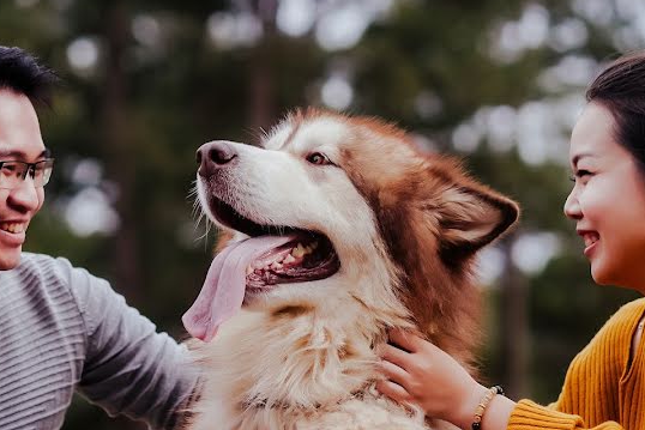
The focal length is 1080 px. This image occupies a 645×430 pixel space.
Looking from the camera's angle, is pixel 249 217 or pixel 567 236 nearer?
pixel 249 217

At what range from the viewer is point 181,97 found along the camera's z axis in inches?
594

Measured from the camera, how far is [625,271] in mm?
2707

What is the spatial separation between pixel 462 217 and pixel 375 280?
301 mm

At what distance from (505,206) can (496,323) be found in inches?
596

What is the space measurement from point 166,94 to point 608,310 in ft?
27.1

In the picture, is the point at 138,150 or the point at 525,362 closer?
the point at 138,150

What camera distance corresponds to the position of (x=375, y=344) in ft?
9.33

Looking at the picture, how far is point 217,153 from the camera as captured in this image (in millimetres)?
2892

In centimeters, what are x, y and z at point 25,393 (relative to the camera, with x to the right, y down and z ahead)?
(-86, 52, 314)

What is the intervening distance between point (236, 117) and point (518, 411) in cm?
1238

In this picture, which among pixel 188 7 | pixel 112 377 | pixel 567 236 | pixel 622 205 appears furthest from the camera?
pixel 567 236

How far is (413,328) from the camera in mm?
2865

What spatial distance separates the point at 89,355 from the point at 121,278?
1141 cm

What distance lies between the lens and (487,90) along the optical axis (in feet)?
44.5

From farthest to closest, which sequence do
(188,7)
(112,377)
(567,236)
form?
(567,236), (188,7), (112,377)

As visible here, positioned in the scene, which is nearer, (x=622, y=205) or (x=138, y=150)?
(x=622, y=205)

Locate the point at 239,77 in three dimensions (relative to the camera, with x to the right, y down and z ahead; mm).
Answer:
(-1125, -1862, 14533)

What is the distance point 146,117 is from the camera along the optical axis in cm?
1485

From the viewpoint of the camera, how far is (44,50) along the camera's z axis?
13.9 meters

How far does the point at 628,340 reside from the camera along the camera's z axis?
3.03 metres

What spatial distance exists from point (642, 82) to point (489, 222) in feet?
1.78

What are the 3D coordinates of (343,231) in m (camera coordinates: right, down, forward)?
(0.06, 0.05, 2.91)
